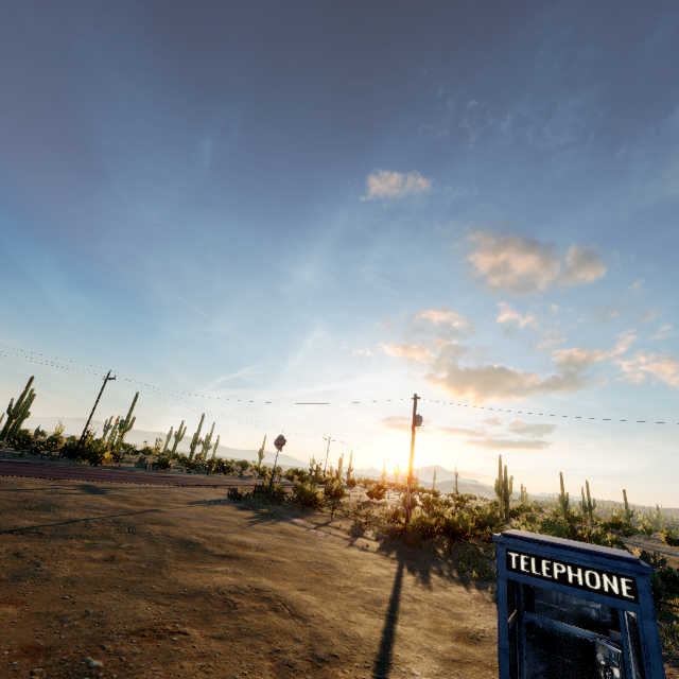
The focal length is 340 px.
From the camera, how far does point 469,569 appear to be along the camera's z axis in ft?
47.4

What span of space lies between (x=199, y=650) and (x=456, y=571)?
11.6 m

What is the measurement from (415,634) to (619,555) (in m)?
6.82

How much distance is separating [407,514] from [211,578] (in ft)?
45.7

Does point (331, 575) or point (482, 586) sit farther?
point (482, 586)

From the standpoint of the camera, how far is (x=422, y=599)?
9.59 metres

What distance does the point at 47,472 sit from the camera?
2011 centimetres

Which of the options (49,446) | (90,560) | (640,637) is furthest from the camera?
(49,446)

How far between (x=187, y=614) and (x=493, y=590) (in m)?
10.4

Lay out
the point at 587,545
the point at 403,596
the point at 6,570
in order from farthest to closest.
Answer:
the point at 403,596
the point at 6,570
the point at 587,545

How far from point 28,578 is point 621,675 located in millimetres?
9993

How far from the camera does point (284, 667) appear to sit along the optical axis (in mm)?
5426

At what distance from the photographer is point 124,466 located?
111ft

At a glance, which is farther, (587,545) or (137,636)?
(137,636)

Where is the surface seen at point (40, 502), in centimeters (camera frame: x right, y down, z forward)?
(-1146, 625, 1303)

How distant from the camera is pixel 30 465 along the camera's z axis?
2256 cm

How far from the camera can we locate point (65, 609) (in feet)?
20.0

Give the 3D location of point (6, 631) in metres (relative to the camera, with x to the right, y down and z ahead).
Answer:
(-5.14, 4.51, 5.24)

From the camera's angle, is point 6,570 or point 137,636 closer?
point 137,636

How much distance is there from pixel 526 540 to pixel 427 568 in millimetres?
12976

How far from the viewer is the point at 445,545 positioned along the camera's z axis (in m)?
16.3

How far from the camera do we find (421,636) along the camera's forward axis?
7.36 meters

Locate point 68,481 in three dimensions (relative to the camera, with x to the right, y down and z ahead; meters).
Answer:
(-14.95, 7.81, 18.72)
